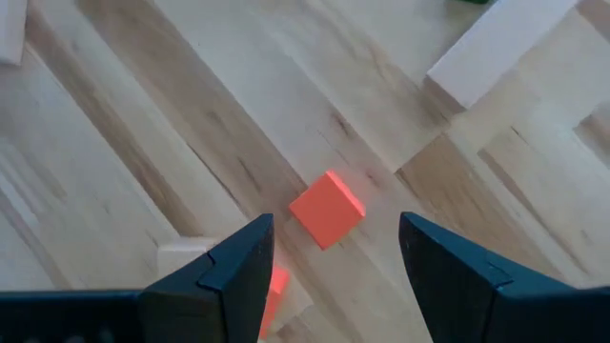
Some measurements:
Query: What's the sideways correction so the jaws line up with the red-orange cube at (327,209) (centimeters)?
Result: 0.2 centimeters left.
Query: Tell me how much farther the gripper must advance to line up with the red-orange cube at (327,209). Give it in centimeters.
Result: 4.9 centimeters.
